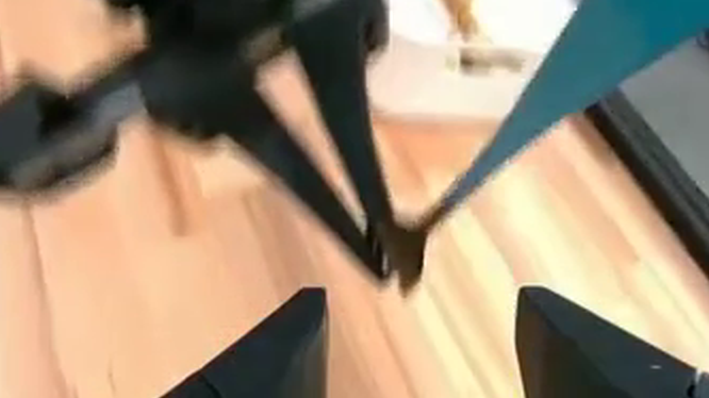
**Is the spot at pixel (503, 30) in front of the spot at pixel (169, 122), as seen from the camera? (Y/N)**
N

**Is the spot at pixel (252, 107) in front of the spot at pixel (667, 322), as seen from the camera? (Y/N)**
Y

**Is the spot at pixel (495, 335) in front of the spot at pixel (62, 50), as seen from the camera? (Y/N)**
Y

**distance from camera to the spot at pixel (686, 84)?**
Estimated at 76.4 in.

